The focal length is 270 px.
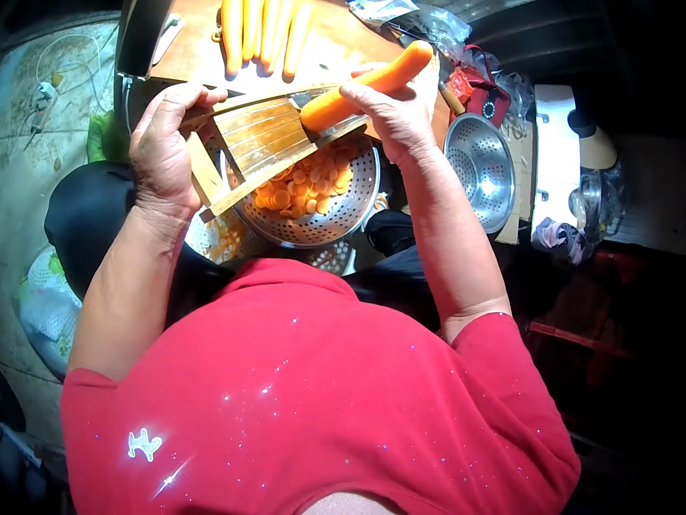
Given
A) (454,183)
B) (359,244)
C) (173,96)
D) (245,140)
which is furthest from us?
(359,244)

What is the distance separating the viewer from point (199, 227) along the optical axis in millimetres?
587

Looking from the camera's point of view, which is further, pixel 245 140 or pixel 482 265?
pixel 482 265

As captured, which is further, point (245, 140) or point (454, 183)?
point (454, 183)

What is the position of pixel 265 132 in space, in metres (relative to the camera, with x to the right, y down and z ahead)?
(-0.083, -0.134, 0.254)

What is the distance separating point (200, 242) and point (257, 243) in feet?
0.514

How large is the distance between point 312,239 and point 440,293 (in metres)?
0.305

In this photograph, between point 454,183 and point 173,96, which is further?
point 454,183

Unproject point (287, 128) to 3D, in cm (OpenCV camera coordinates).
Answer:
(-6.6, -15.5, 28.8)

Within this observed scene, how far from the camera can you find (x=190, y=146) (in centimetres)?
18.7

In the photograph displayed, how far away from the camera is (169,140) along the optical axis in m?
0.145

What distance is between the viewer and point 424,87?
497 millimetres

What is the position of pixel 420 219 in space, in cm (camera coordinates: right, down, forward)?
(8.9, -4.3, 29.1)

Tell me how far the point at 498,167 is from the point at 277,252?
0.798 metres

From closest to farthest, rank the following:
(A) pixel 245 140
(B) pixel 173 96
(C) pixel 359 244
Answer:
1. (B) pixel 173 96
2. (A) pixel 245 140
3. (C) pixel 359 244

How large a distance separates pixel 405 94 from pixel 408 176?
0.305 ft

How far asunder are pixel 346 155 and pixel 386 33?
35.7 centimetres

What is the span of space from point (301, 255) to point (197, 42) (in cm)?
62.2

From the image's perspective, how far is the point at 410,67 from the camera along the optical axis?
8.02 inches

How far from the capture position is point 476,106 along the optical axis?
0.657 m

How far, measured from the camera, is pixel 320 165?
0.530 metres

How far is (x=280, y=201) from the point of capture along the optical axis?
1.760ft

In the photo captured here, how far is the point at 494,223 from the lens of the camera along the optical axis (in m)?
0.751
